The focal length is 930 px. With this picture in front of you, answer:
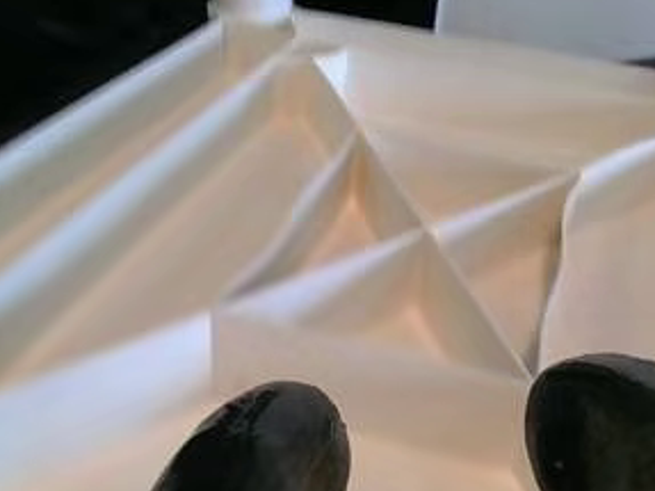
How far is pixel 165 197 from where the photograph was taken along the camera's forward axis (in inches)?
14.18

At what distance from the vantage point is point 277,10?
20.67 inches

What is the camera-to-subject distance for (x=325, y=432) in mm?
92

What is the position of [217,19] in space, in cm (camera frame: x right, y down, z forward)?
(-6.0, -12.4, 52.5)

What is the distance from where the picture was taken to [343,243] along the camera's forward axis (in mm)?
339

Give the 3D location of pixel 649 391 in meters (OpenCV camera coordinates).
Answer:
(0.030, 0.014, 0.084)

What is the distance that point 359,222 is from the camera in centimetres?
35.5

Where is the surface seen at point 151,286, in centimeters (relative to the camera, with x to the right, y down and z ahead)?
(-5.7, 1.4, 30.4)

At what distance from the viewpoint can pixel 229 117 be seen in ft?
1.429

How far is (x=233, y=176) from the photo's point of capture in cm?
40.0

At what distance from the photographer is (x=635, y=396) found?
0.084m

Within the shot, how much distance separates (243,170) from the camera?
41.0 cm
